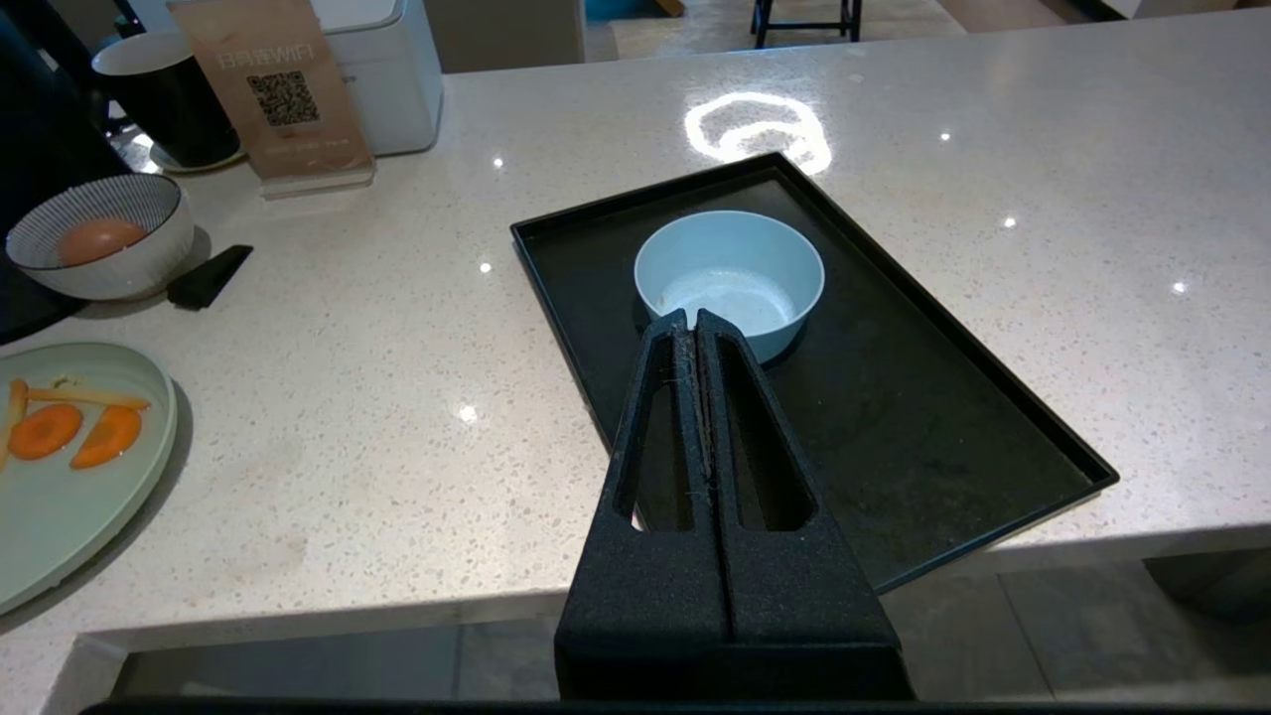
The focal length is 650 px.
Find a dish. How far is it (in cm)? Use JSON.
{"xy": [730, 278], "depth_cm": 47.0}
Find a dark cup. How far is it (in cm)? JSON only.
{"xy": [170, 90], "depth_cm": 55.1}
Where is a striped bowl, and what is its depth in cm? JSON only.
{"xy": [100, 243], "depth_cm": 48.1}
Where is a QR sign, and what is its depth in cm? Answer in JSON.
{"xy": [283, 90], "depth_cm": 52.7}
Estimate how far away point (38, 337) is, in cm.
47.6
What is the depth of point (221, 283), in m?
0.499
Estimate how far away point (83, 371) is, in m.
0.437
